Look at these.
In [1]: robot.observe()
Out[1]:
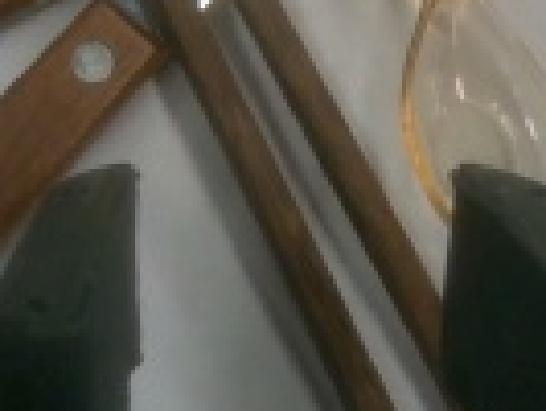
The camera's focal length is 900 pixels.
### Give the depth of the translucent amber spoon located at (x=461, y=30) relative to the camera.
Roughly 14.7 cm.

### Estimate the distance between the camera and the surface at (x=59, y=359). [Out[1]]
Around 7.1 cm.

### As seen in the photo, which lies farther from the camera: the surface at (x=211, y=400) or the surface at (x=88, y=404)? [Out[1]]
The surface at (x=211, y=400).

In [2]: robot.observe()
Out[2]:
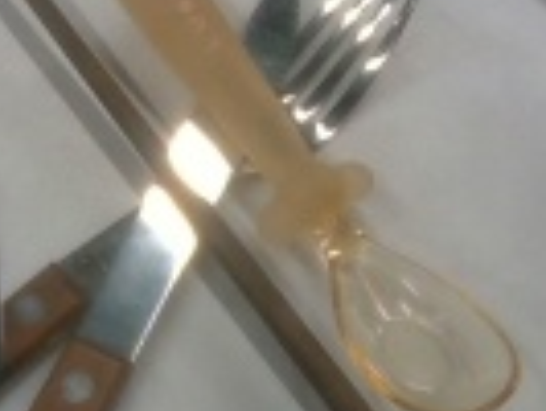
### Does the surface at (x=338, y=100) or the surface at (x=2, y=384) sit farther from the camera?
I think the surface at (x=338, y=100).

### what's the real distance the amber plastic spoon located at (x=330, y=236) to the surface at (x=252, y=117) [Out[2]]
roughly 3.0 cm

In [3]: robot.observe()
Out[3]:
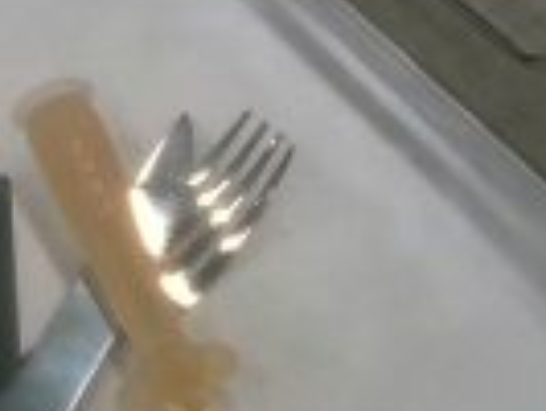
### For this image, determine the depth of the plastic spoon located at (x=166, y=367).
The depth is 19.2 cm.

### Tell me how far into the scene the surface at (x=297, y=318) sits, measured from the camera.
21.4 cm or so.

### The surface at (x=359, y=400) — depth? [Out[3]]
It's 20.5 cm away.

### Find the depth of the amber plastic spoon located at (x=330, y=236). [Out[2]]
Maybe 18.4 cm.

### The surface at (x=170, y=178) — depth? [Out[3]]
Its depth is about 22.9 cm.

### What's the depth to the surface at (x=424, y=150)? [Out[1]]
Its depth is about 14.3 cm.

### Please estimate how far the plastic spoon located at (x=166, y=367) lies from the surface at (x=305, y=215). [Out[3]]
About 5.8 cm.

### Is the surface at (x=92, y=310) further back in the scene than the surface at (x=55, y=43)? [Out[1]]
No

